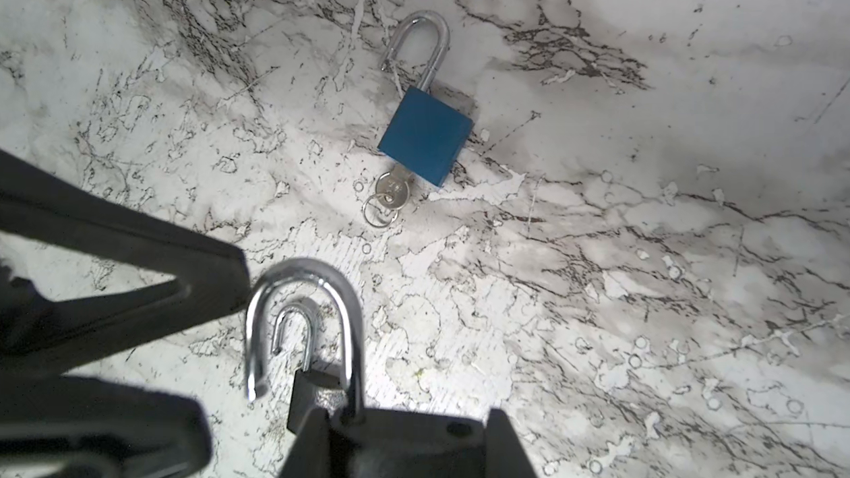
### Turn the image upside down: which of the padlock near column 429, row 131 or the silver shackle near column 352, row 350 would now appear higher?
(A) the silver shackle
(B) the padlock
A

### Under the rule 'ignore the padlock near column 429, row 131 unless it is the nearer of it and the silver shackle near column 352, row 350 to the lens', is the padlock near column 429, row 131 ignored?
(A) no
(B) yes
B

